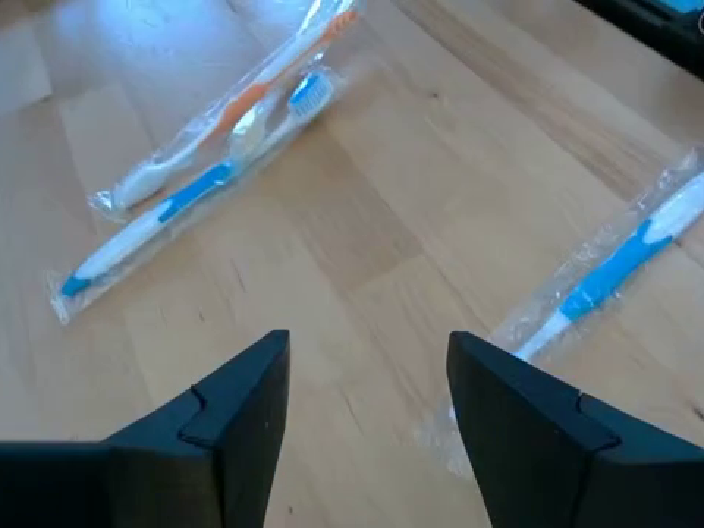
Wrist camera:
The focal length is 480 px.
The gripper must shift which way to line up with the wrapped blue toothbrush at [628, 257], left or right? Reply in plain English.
Right, as far as I can tell.
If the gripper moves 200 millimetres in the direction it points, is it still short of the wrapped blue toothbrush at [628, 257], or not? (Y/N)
N
